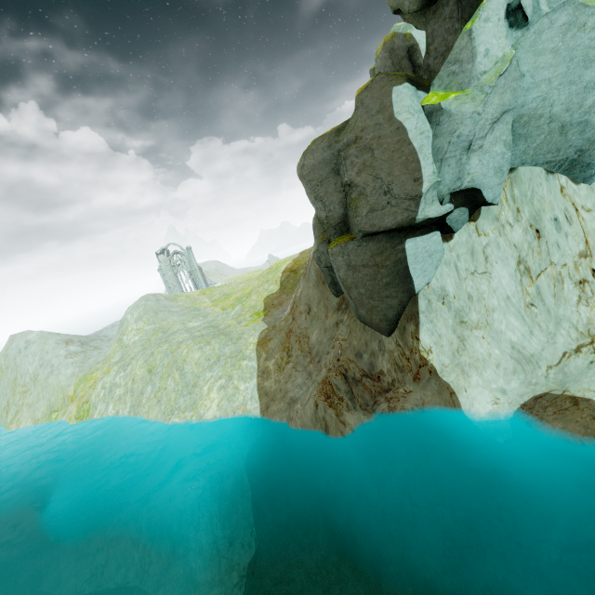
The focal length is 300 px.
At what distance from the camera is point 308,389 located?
15812mm

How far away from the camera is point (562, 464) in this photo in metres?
9.86

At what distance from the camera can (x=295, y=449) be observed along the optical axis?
50.0 feet

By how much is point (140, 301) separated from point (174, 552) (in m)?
26.0

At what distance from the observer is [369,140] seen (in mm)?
12992

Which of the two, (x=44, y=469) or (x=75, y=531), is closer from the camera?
(x=75, y=531)

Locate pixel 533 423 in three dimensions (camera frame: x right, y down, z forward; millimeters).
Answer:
(8714, 4658, 11000)

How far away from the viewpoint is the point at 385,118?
12711 mm

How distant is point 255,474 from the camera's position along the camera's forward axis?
52.3 feet

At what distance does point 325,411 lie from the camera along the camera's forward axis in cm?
1412

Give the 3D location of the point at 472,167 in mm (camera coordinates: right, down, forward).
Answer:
(6885, -5095, 11688)

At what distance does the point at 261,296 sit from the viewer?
30.3 meters

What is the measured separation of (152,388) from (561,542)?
2441 cm

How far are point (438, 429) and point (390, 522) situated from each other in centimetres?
420

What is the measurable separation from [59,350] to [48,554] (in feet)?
66.3

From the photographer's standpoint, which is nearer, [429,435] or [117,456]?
[429,435]

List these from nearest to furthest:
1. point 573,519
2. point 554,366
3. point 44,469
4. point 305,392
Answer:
point 573,519, point 554,366, point 305,392, point 44,469

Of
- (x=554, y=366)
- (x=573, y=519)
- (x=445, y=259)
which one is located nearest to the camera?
(x=573, y=519)

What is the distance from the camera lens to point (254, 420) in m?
17.6

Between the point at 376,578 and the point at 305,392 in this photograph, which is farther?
the point at 305,392

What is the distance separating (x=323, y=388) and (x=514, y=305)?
925 centimetres

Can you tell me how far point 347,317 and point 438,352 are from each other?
4.78 metres

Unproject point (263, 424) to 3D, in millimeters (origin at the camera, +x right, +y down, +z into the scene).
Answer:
(-1944, 7272, 17047)
